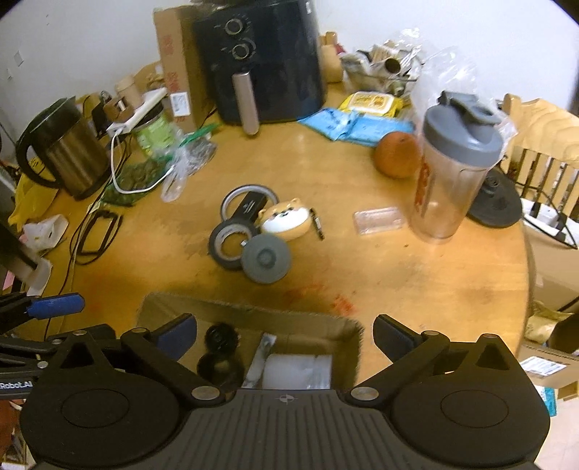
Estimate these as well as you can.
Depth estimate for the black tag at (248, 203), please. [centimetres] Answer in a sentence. From the viewpoint of this photo, the black tag at (248, 203) is 41.3 centimetres away.
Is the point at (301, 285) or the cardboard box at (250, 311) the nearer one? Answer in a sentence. In the comparison between the point at (301, 285) and the cardboard box at (250, 311), the closer to the camera is the cardboard box at (250, 311).
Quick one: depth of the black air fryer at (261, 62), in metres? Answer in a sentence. From the lens, the black air fryer at (261, 62) is about 0.427 metres away.
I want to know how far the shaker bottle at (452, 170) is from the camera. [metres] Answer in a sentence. Seen from the camera, the shaker bottle at (452, 170) lies at a depth of 0.231 metres.
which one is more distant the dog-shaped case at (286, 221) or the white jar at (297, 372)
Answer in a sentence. As for the dog-shaped case at (286, 221) and the white jar at (297, 372), the farther away is the dog-shaped case.
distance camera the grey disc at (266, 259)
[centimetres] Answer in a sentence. The grey disc at (266, 259) appears at a camera distance of 31.4 centimetres.
